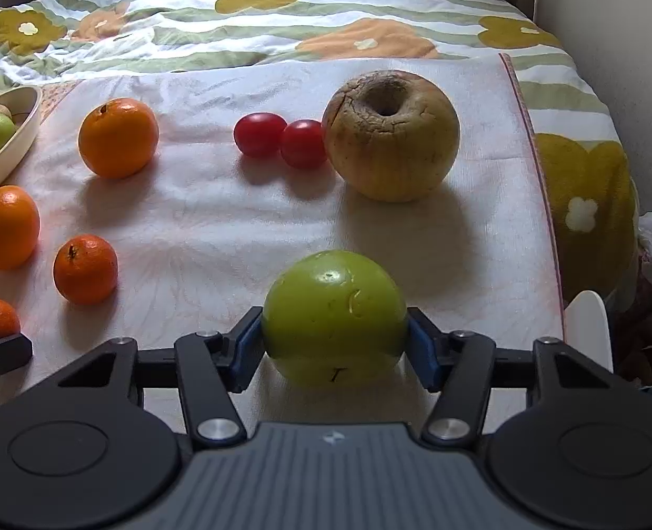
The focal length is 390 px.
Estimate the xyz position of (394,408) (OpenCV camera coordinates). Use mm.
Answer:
(27, 58, 149)

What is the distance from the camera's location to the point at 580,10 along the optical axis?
72.7 cm

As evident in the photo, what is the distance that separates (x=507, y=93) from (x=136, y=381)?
0.304m

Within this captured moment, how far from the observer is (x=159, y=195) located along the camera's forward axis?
229mm

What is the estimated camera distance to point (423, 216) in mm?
205

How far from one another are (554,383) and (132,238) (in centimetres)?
21.9

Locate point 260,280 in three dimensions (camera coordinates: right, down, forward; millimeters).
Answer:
(-32, 8, 191)

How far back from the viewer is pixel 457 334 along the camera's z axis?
10.1 cm

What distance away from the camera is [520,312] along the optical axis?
16.2cm

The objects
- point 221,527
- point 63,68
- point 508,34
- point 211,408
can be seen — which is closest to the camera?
point 221,527

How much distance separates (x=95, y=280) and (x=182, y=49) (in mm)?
821

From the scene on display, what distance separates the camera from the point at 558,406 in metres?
0.059

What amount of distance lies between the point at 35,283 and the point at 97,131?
4.13 inches

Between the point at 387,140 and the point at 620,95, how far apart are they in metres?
0.863

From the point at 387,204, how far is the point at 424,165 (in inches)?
1.57

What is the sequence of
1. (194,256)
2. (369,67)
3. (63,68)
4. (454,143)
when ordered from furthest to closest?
(63,68), (369,67), (194,256), (454,143)

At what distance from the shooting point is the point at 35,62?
837 millimetres

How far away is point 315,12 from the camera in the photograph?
2.686ft

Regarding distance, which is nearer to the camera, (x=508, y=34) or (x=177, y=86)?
(x=177, y=86)

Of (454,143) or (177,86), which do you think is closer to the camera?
(454,143)

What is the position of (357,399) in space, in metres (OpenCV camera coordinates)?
(0.013, 0.055, 0.153)

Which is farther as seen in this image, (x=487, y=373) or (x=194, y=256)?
(x=194, y=256)

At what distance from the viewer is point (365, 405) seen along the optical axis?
15.1 cm
